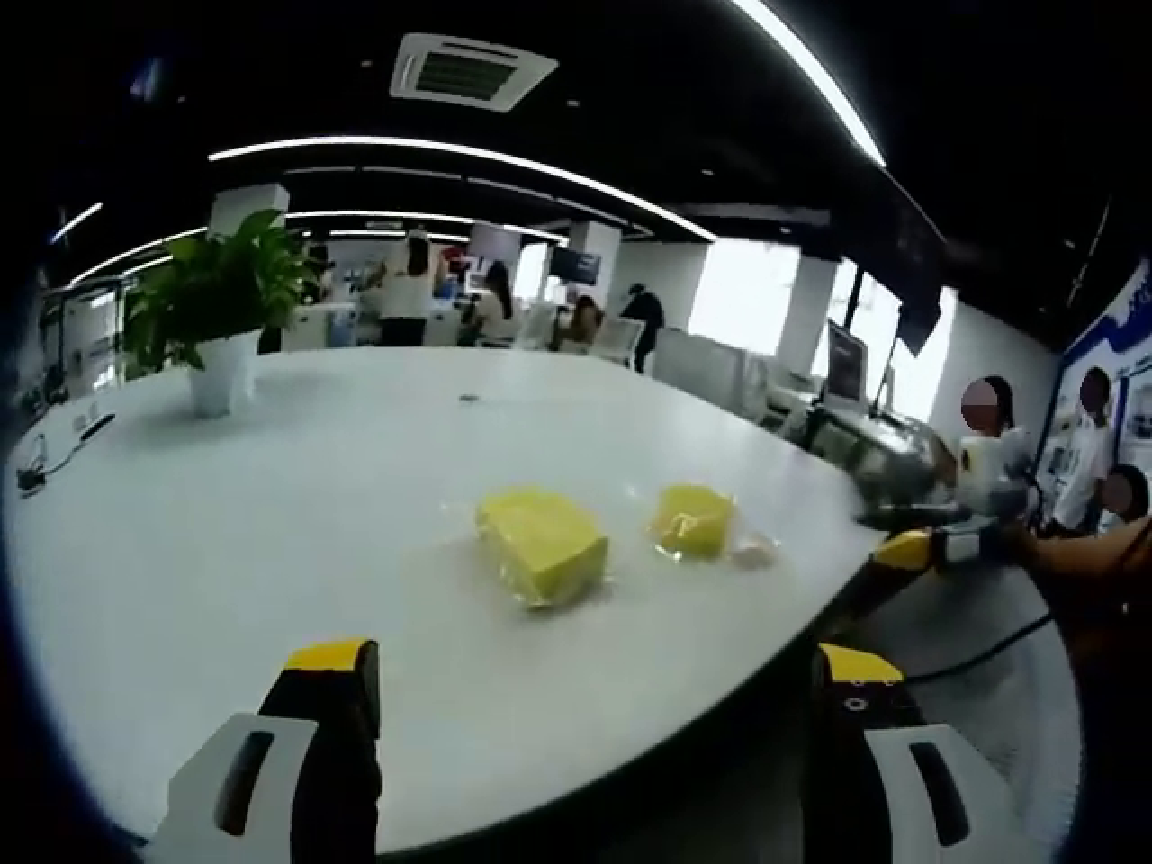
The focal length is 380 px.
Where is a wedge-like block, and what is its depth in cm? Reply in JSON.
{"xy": [539, 548], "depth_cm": 25.1}
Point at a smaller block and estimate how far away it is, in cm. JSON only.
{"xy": [693, 521], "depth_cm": 33.9}
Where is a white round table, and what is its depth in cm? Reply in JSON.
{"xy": [272, 521], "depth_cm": 24.4}
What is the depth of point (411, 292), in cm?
219.2
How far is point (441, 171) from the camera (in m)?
3.525
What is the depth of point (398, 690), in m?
0.164
